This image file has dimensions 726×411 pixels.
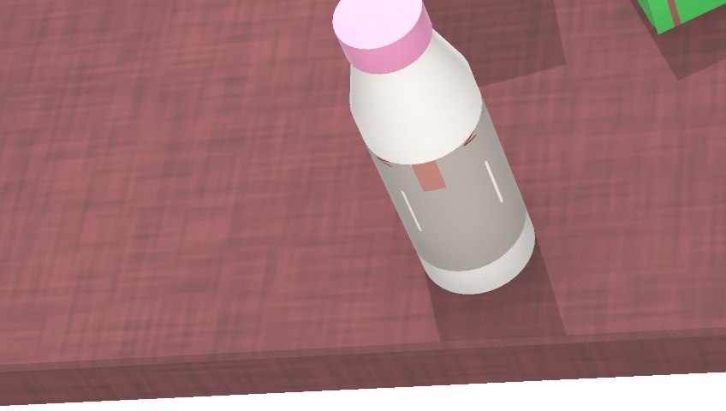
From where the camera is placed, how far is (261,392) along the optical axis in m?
0.889

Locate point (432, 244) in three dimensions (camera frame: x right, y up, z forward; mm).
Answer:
(24, -14, 835)

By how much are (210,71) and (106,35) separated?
5.6 cm

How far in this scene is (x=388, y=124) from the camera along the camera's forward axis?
78.3cm

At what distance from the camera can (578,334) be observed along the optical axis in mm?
833

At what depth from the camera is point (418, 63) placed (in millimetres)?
771

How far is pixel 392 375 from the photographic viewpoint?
2.845 feet

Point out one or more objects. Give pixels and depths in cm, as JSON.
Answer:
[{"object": "bottle", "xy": [434, 145], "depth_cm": 78.9}]

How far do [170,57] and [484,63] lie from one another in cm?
13.5

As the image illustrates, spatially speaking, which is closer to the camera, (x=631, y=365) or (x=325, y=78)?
(x=631, y=365)

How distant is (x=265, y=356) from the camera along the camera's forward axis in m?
0.868

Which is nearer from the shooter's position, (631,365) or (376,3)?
(376,3)

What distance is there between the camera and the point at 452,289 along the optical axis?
2.814 ft

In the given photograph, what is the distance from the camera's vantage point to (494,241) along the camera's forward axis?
83.6cm

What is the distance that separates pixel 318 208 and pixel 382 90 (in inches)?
5.24

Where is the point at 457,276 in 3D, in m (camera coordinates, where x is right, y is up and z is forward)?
(0.034, -0.025, 0.848)

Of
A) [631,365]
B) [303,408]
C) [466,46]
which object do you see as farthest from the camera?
[303,408]

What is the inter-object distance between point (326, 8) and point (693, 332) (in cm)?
22.6
